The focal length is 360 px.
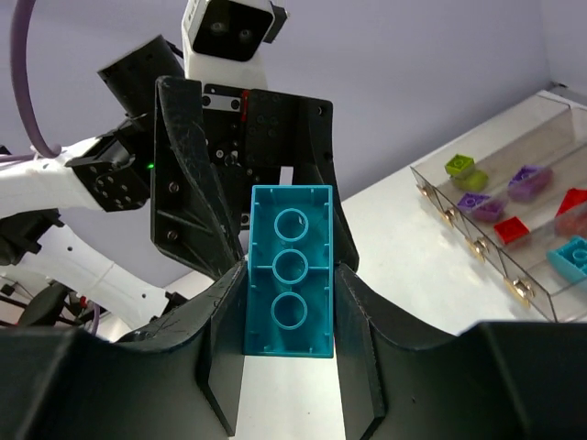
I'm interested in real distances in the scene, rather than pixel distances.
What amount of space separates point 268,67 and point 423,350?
672 millimetres

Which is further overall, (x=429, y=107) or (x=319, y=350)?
(x=429, y=107)

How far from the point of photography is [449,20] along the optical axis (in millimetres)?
631

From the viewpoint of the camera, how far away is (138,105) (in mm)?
265

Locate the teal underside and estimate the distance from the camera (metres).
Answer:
(292,276), 0.137 metres

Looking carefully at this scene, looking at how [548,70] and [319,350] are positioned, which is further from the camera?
[548,70]

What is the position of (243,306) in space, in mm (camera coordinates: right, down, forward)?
(-17, 31, 128)

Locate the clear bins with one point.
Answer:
(541, 137)

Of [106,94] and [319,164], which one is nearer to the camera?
[319,164]

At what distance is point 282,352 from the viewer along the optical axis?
126 mm

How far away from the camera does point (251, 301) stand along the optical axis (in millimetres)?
131

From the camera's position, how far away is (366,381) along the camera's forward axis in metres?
0.076

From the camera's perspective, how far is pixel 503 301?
43.0 centimetres

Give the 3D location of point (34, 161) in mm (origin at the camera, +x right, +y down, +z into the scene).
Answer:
(-260, -58, 363)

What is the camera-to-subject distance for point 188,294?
0.826m

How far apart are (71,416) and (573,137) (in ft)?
2.242

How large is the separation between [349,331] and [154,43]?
25.0 centimetres

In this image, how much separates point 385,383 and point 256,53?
226mm

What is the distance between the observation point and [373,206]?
2.289 feet
